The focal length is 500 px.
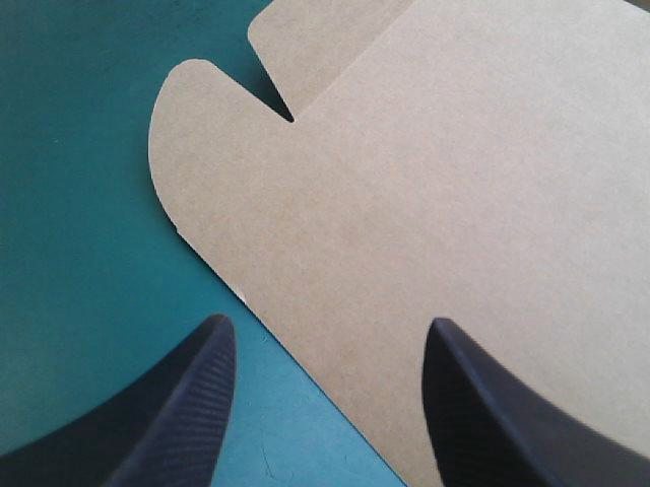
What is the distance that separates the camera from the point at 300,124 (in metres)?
0.316

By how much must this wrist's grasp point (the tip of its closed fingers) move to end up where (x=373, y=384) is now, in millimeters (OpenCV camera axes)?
(23, 50, 130)

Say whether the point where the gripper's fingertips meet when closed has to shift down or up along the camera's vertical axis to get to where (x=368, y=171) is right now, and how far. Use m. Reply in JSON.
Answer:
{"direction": "up", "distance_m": 0.060}

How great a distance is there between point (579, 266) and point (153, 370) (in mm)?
224

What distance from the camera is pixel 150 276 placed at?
29.3 cm

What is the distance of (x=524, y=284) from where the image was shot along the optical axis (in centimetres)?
25.4

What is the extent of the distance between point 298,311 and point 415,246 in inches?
2.90

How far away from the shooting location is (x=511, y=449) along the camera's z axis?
7.1 centimetres

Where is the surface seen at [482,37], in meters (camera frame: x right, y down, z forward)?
(0.097, -0.111, 0.308)

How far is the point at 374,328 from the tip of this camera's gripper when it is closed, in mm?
144

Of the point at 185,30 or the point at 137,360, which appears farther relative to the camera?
the point at 185,30

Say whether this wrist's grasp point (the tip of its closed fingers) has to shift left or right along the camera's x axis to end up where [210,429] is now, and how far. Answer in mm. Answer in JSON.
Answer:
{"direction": "left", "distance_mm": 24}

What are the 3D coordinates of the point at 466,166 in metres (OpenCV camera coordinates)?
(0.080, -0.030, 0.282)

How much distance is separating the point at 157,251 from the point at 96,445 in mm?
244

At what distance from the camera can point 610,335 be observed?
0.777 feet

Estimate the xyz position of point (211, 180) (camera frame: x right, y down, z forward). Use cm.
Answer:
(-7.1, -2.5, 31.7)

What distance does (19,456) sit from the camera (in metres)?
0.065

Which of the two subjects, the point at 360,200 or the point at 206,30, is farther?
the point at 206,30

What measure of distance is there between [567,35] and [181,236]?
0.846 feet

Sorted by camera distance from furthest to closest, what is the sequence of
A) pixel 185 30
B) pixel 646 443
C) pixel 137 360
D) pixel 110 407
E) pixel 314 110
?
pixel 185 30 → pixel 314 110 → pixel 137 360 → pixel 646 443 → pixel 110 407

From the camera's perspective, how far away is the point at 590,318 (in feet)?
0.792

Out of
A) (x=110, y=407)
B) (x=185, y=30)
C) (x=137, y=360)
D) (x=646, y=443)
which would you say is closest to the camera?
(x=110, y=407)

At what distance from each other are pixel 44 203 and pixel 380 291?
0.717 ft

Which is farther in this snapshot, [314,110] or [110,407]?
[314,110]

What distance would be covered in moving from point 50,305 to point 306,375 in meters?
0.148

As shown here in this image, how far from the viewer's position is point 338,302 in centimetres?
27.1

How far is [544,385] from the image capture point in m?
0.235
